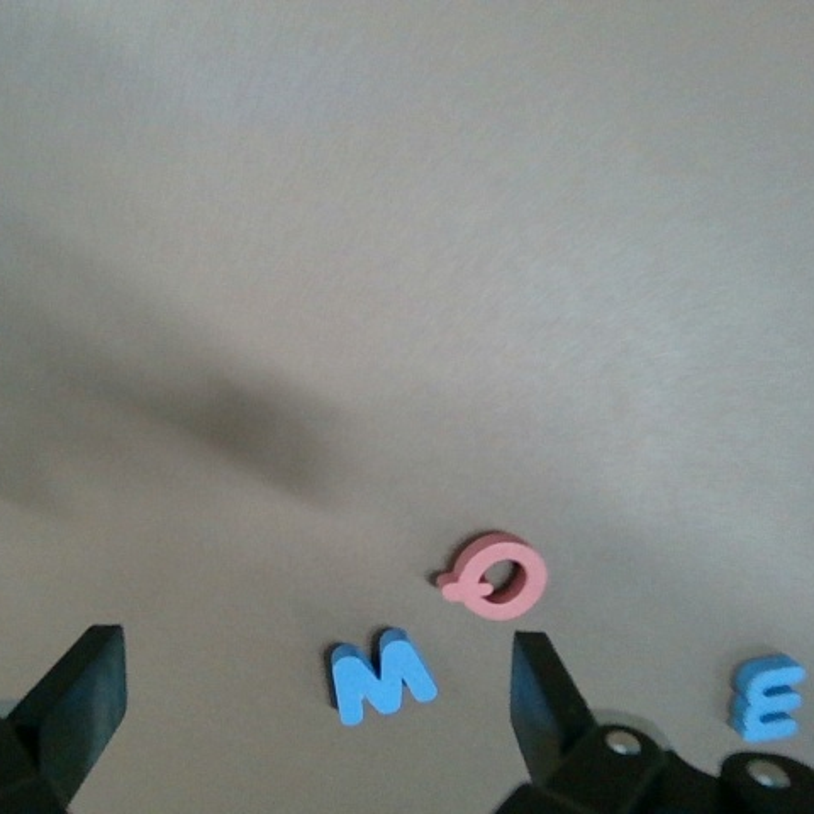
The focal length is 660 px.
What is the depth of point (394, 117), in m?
0.193
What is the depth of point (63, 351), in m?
0.203
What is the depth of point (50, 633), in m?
0.233
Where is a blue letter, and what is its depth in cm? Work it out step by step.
Location: (358, 682)
Edges: (335, 688), (422, 662)
Apparent size = sqrt((422 - 335)**2 + (688 - 662)**2) = 91 px
Real size ~ 3.4 cm
Depth = focal length * real size / apparent size = 660 * 3.4 / 91 = 24.7 cm
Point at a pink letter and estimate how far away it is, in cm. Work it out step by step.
Location: (463, 585)
Edges: (470, 607), (528, 545)
Apparent size = sqrt((528 - 470)**2 + (607 - 545)**2) = 85 px
Real size ~ 3.1 cm
Depth = focal length * real size / apparent size = 660 * 3.1 / 85 = 24.1 cm
